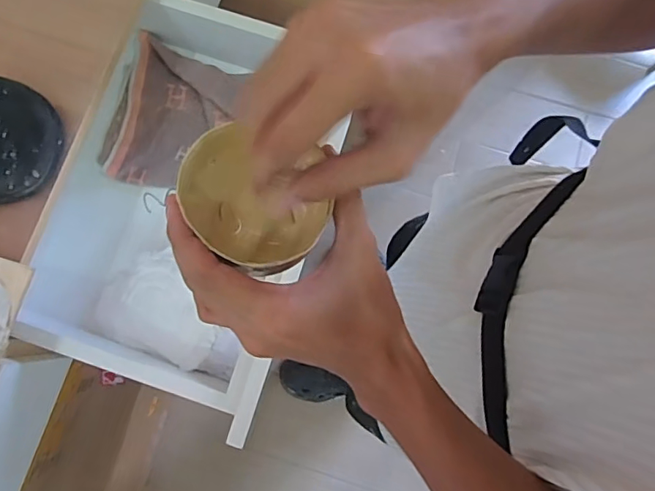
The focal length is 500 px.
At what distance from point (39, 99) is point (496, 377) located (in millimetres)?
554

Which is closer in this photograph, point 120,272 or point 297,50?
point 297,50

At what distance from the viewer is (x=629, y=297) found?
28.3 cm

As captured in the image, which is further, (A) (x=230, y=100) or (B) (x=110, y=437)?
(B) (x=110, y=437)

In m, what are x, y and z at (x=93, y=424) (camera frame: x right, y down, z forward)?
(-0.522, 0.393, 1.080)

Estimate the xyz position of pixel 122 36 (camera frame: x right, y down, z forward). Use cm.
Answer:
(-26.2, -26.7, 60.1)

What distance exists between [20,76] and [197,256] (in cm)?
51.2

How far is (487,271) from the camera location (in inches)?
16.57

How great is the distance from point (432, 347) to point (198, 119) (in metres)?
0.508

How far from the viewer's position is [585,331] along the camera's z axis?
0.310 metres

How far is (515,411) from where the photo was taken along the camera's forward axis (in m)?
0.378

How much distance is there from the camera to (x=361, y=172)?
228 mm

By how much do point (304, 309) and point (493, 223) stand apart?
277 millimetres

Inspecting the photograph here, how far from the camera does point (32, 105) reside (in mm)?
538

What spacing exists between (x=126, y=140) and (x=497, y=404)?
0.601 m

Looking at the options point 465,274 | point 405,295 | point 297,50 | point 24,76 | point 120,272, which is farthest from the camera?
point 120,272

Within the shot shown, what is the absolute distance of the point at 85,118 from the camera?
1.884 ft

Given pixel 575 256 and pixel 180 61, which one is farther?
pixel 180 61

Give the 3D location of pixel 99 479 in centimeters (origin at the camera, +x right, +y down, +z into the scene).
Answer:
(-47.8, 48.3, 102.1)

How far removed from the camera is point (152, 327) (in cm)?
66.1

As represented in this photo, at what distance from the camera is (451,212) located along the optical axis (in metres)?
0.575

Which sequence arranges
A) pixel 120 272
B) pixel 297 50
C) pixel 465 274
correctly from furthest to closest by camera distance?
pixel 120 272, pixel 465 274, pixel 297 50

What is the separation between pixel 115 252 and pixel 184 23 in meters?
0.343
